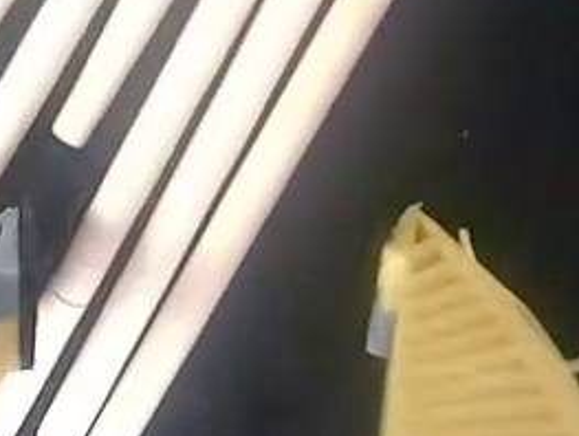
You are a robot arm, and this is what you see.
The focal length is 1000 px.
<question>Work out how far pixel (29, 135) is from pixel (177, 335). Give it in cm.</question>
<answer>3.3 cm</answer>
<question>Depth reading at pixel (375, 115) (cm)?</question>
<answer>12.6 cm</answer>
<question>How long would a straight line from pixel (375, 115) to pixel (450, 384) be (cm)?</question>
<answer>3.7 cm</answer>
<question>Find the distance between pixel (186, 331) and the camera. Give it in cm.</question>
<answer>13.3 cm</answer>
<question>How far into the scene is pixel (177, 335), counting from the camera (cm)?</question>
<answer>13.3 cm</answer>
